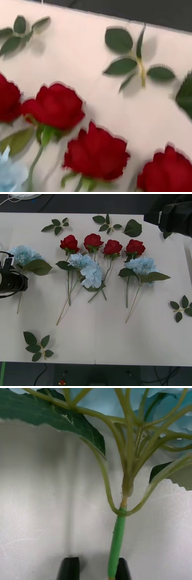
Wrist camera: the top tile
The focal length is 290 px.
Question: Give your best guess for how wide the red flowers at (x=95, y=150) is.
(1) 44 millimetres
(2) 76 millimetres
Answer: 2

